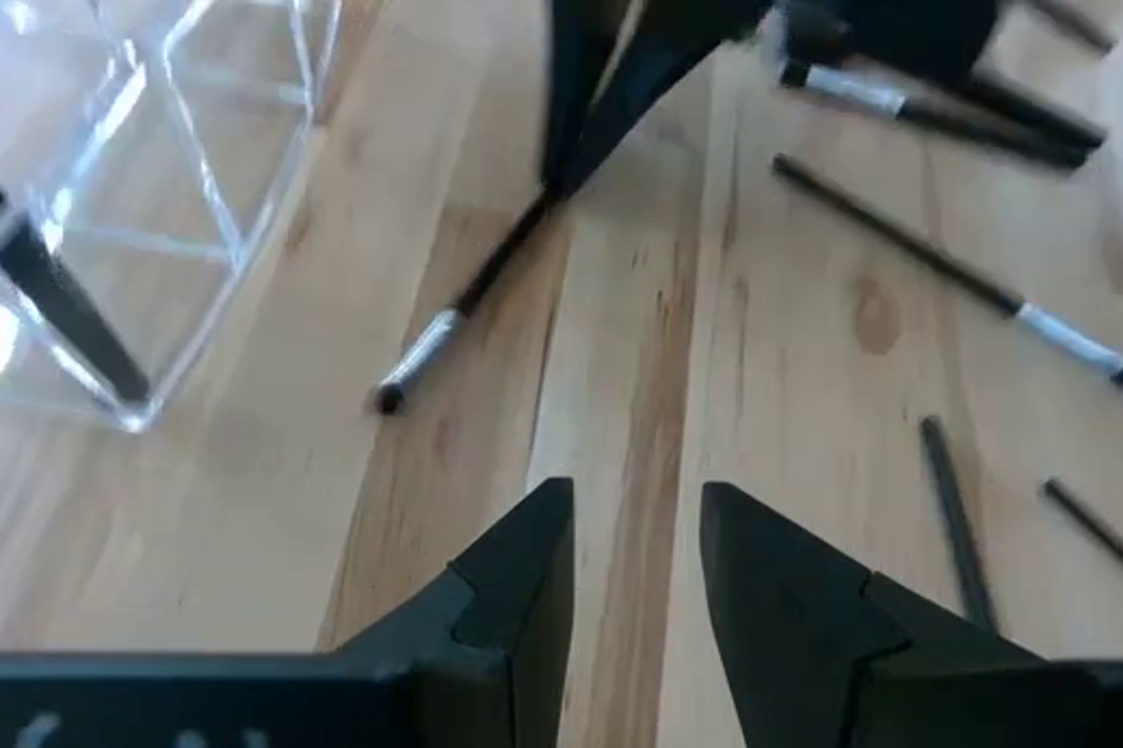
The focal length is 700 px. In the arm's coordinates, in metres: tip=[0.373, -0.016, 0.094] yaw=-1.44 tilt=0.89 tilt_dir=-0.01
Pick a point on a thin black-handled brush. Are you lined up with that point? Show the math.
Thin black-handled brush: at (994, 292)
Going straight down, the gripper lands at: (572, 632)
Offset right in the image ≈ 0.151 m
Offset up in the image ≈ 0.120 m
Image right, in the arm's axes = (cos(yaw), sin(yaw)) = (cos(-1.44), sin(-1.44)) = (0.130, -0.991)
Image up, in the arm's axes = (-sin(yaw), cos(yaw)) = (0.991, 0.130)
Move = offset right × image right + offset up × image up = 0.151 × (0.130, -0.991) + 0.120 × (0.991, 0.130) = (0.139, -0.134) m
New position = tip + move = (0.373, -0.016) + (0.139, -0.134) = (0.512, -0.150) m
Length of the move = √(0.139² + (-0.134)²) = 0.193 m
Lined up (within 0.02 m)? 0.193 ≥ 0.02, so no
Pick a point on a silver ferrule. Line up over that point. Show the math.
Silver ferrule: at (1050, 327)
Going straight down, the gripper lands at: (572, 632)
Offset right in the image ≈ 0.171 m
Offset up in the image ≈ 0.109 m
Image right, in the arm's axes = (cos(yaw), sin(yaw)) = (cos(-1.44), sin(-1.44)) = (0.130, -0.991)
Image up, in the arm's axes = (-sin(yaw), cos(yaw)) = (0.991, 0.130)
Move = offset right × image right + offset up × image up = 0.171 × (0.130, -0.991) + 0.109 × (0.991, 0.130) = (0.130, -0.155) m
New position = tip + move = (0.373, -0.016) + (0.130, -0.155) = (0.503, -0.171) m
Length of the move = √(0.130² + (-0.155)²) = 0.202 m
Lined up before the move (within 0.02 m)? 0.202 ≥ 0.02, so no
